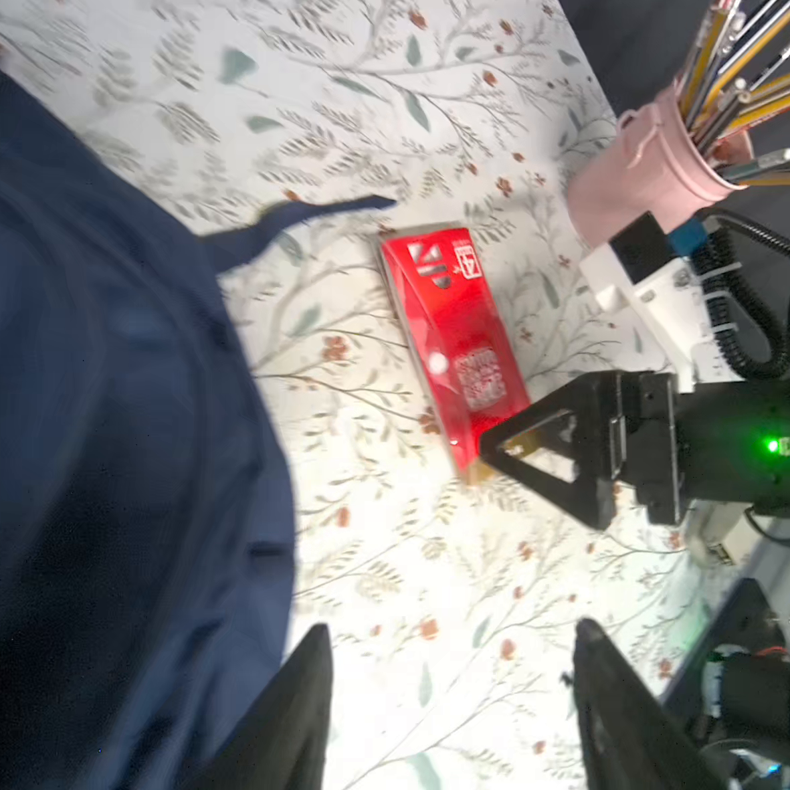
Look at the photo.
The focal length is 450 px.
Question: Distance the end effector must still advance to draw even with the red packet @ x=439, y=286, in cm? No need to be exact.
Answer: 24 centimetres.

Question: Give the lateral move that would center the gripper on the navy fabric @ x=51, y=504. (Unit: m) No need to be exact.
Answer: 0.09 metres left, approximately.

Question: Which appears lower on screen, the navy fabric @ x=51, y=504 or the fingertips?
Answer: In the image, the fingertips appear lower than the navy fabric @ x=51, y=504.

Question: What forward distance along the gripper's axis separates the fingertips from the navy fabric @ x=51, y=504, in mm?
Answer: 25 millimetres in the pointing direction.

